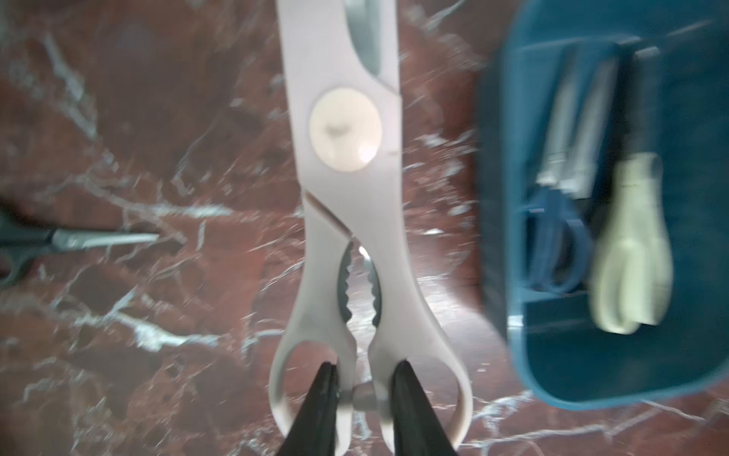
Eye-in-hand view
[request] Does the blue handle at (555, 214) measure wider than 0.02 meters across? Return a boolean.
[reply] true
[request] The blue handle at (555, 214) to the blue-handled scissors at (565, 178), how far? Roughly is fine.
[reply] approx. 0.03 meters
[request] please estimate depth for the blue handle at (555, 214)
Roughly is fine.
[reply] approx. 0.18 meters
